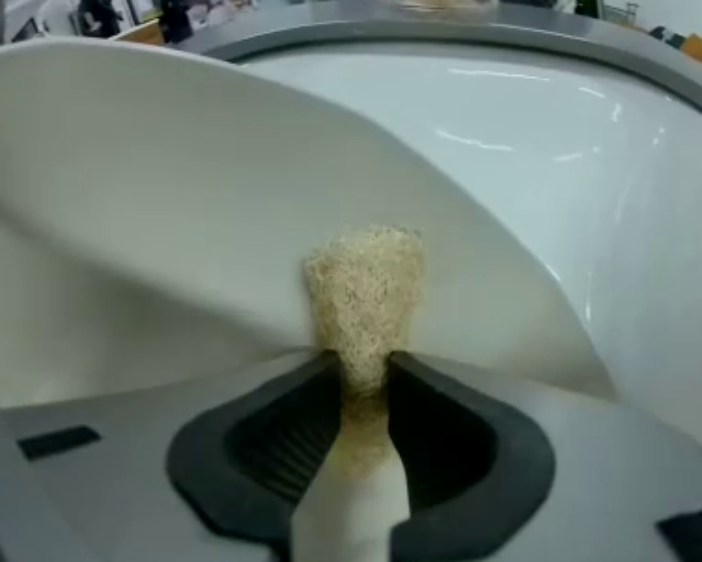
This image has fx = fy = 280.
What's the range from the camera to the beige scrubber at x=365, y=284 (cm)? Tell me briefly.
Around 10.6 cm.
Identify the one closer to the camera: point x=217, y=10 or point x=346, y=376. Tell me briefly.
Point x=346, y=376, I think.
Range to point x=359, y=247 (cm)? Tell me briefly.
Close to 10.5 cm.
Distance from camera: which is greater, point x=368, y=25 or point x=370, y=249? Answer in a sentence.
Point x=368, y=25 is farther.
Range to point x=333, y=288 (cm)? Tell me briefly.
Close to 10.7 cm.
Determine whether point x=280, y=55 is located at a distance greater than 7.3 cm from the camera.
yes
Point x=370, y=249 and the beige scrubber at x=365, y=284: distance (cm)? Tell me briefly.
Around 1.3 cm, point to point.
What distance separates point x=359, y=247 from point x=333, y=288 (cm)? Answer in a sentence.
It's about 1.8 cm.
